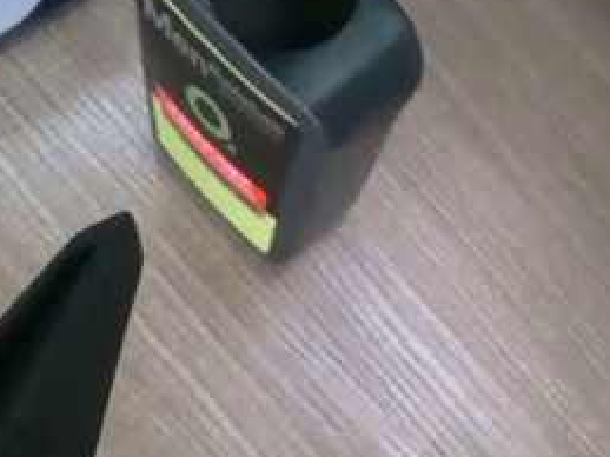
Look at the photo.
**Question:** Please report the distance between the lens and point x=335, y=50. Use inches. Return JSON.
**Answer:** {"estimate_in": 6.5}

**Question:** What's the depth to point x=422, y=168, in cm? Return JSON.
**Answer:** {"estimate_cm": 26.4}

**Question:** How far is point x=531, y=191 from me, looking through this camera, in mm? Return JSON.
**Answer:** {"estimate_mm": 264}

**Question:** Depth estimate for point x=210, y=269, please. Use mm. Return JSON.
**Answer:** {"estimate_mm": 250}

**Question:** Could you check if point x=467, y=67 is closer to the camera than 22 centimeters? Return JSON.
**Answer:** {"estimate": false}

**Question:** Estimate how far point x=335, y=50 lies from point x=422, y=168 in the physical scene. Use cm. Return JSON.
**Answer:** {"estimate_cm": 10.6}

